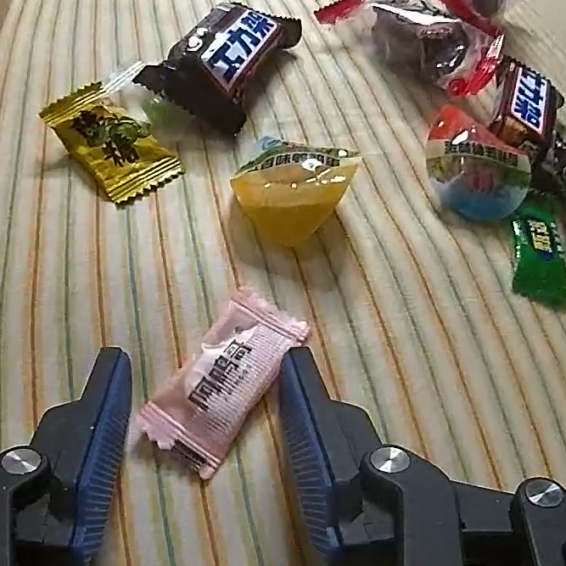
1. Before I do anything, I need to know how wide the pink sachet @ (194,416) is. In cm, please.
Maybe 1.9 centimetres.
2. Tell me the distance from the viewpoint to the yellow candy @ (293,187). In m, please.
The depth is 0.148 metres.
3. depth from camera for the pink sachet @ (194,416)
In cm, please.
11.8 centimetres from the camera.
